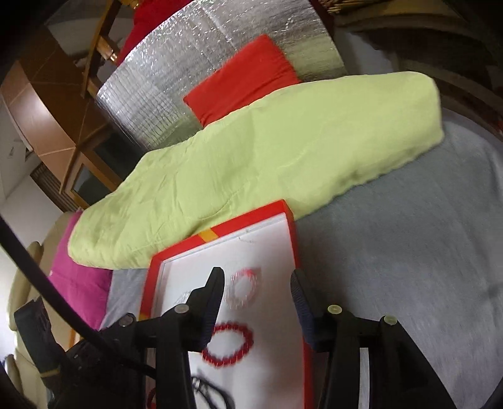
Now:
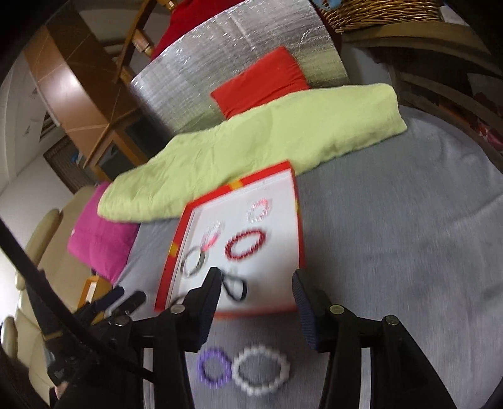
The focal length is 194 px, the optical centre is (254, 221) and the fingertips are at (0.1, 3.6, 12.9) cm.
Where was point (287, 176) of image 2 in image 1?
[282, 222]
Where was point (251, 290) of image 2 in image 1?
out of view
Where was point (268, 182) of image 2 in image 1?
[254, 230]
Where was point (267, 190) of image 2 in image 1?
[253, 243]
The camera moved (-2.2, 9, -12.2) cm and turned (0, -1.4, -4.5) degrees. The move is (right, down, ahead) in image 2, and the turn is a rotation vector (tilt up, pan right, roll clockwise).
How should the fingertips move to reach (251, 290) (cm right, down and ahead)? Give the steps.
In image 1: out of view, so can't triangulate
Depth by eye ≈ 24.2 cm
Right of the camera ≈ -0.5 cm
Down from the camera ≈ 9.0 cm
Offset = (right, down, depth) - fingertips = (-0.5, 9.0, 24.2) - (0.1, 3.6, 12.9) = (-0.6, 5.4, 11.3) cm
If I closed now, would that point be between the fingertips? no
